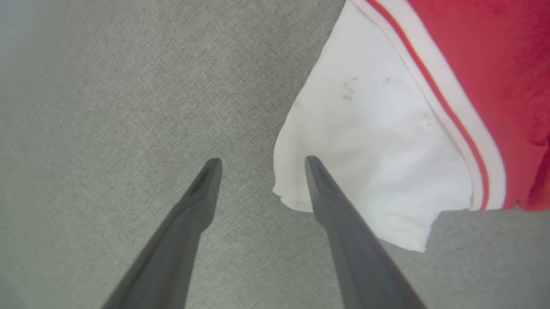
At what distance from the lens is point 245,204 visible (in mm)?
151

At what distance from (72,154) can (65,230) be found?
0.249 ft

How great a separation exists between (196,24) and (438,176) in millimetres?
184

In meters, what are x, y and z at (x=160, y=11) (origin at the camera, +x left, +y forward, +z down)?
(0.080, 0.145, -0.096)

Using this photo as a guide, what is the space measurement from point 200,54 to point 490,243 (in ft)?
0.79

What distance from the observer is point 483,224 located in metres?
0.14

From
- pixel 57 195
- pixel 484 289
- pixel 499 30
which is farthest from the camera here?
pixel 57 195

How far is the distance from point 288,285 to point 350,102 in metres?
0.14

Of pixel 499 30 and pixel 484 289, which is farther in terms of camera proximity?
pixel 484 289

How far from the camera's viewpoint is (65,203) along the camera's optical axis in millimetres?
179

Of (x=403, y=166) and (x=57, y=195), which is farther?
(x=57, y=195)

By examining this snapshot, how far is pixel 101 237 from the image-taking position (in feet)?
0.58

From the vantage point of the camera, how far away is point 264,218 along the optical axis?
0.15m

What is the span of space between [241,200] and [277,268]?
0.196 feet

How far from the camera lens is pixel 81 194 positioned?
174mm

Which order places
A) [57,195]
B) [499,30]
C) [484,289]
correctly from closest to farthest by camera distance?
[499,30], [484,289], [57,195]

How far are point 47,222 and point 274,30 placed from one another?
26.6 centimetres

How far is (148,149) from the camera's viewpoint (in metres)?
0.16

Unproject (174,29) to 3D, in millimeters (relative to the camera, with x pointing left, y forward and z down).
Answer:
(69, 143, -82)

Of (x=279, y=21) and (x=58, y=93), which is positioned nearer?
(x=279, y=21)

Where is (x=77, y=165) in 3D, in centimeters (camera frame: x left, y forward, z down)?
(16.6, 17.1, 1.6)

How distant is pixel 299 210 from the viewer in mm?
146

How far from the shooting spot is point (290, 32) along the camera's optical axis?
131 mm
